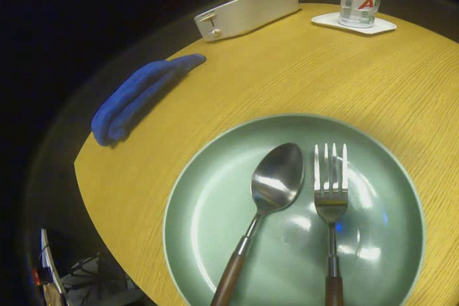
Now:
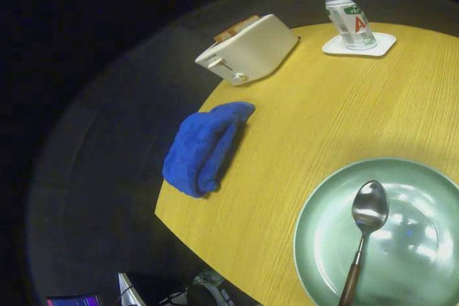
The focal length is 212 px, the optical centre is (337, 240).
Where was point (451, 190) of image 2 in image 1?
[395, 175]
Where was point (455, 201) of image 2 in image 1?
[396, 192]
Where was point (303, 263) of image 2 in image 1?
[174, 239]
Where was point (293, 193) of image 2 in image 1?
[192, 150]
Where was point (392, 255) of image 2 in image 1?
[298, 250]
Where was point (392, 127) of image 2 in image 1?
[341, 93]
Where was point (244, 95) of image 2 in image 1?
[206, 49]
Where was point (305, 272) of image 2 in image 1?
[175, 252]
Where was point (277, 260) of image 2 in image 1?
[154, 235]
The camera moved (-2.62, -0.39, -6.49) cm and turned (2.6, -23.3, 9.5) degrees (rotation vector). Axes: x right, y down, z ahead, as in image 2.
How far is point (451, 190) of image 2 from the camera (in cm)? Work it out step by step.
Match in image 1: (395, 175)
Lens distortion: too large to triangulate
Depth ~ 19.3 cm
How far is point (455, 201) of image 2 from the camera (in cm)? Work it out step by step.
Match in image 1: (396, 192)
Lens distortion: too large to triangulate
Depth ~ 19.6 cm
